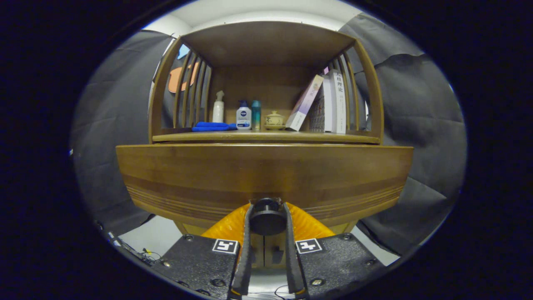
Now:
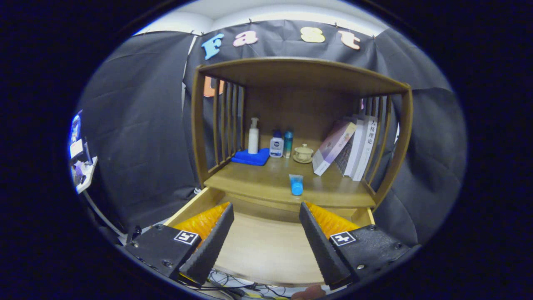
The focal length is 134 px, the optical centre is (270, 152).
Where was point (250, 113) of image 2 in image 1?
[215, 91]
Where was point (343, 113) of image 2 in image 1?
[309, 82]
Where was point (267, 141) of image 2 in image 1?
[233, 114]
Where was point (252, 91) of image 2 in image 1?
[218, 70]
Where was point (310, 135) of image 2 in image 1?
[280, 105]
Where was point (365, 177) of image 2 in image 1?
[349, 126]
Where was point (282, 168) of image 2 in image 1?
[252, 132]
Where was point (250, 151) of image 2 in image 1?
[213, 121]
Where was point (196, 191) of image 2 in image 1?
hidden
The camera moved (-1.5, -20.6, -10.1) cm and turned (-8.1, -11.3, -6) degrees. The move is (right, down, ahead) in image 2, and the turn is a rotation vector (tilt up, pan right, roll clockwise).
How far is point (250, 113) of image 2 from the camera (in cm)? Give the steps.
In image 1: (215, 91)
Lens distortion: too large to triangulate
Depth by eye ≈ 59.5 cm
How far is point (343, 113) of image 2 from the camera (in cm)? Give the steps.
In image 1: (309, 82)
Lens distortion: too large to triangulate
Depth by eye ≈ 51.5 cm
